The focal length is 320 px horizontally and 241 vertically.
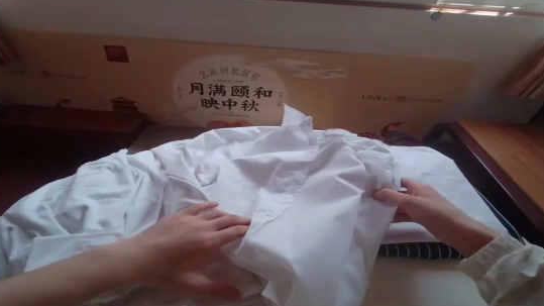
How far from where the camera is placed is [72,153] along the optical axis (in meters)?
1.410

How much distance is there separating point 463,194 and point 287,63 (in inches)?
40.17

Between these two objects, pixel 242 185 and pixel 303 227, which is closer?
pixel 303 227

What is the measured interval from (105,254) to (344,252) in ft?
0.877

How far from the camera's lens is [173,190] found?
1.699ft

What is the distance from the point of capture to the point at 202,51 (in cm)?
134.2

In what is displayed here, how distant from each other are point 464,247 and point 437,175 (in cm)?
23.6

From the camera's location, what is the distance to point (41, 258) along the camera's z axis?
384 millimetres

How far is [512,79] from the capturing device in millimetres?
1354

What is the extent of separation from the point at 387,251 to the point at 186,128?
1.431m

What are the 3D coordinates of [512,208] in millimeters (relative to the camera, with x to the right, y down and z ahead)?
(753, 227, 1013)

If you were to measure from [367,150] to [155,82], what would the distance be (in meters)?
1.265

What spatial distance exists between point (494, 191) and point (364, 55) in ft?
2.942

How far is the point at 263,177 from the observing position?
56.5cm

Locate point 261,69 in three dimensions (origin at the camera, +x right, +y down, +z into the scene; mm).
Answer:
(-47, -489, 1392)

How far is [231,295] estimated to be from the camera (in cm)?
38.9

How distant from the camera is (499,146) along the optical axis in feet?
3.903

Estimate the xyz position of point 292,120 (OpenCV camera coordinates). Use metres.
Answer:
(0.043, -0.090, 0.667)

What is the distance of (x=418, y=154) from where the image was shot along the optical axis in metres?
0.675
